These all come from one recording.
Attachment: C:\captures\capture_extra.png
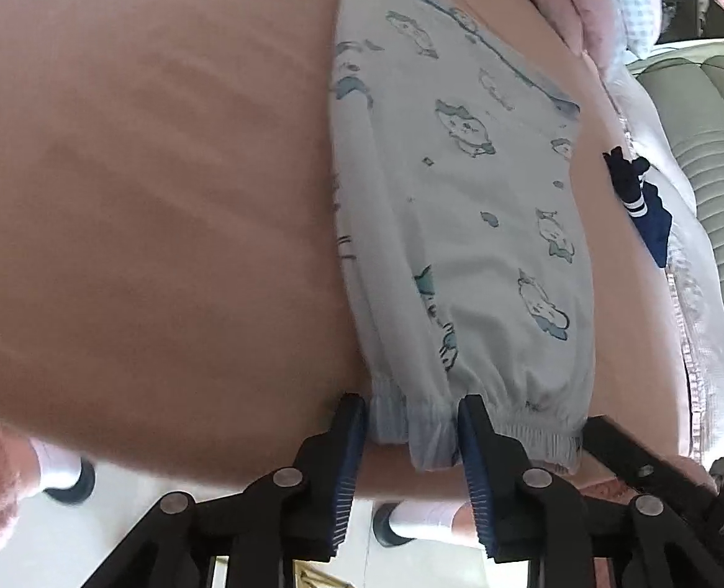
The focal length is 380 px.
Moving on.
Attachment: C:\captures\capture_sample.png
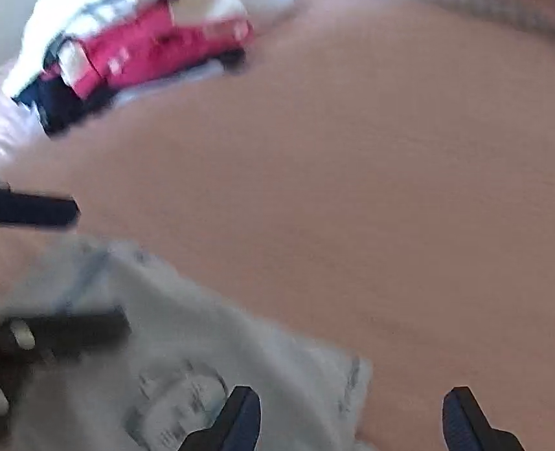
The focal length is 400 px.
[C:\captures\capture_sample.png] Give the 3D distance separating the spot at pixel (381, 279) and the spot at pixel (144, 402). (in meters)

0.125m

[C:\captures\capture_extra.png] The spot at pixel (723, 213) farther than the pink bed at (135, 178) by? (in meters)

0.588m

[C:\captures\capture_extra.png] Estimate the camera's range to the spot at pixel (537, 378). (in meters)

0.155m

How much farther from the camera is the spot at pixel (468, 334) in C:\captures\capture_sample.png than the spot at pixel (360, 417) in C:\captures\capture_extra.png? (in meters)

0.056m

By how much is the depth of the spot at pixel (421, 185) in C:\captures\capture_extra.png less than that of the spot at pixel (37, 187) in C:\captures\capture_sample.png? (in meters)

0.146m

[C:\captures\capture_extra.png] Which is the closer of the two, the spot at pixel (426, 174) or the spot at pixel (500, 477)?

the spot at pixel (500, 477)

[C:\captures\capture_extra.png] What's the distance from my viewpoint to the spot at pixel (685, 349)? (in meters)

0.464m

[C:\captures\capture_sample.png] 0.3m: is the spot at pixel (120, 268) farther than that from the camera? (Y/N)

N

